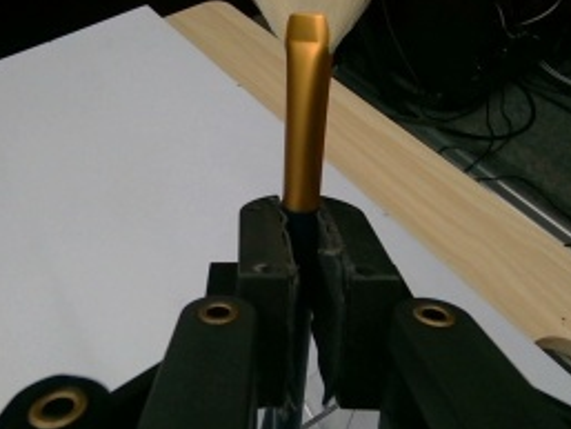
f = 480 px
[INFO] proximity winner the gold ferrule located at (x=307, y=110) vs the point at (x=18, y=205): The gold ferrule located at (x=307, y=110).
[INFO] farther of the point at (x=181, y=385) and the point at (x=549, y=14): The point at (x=549, y=14).
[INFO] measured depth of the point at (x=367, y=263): 8 cm.
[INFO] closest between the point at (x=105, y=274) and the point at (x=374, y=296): The point at (x=374, y=296).
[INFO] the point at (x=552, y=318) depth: 34 cm.
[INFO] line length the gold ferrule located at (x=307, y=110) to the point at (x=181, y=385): 5 cm.
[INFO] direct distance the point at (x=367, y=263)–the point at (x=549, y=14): 159 cm.
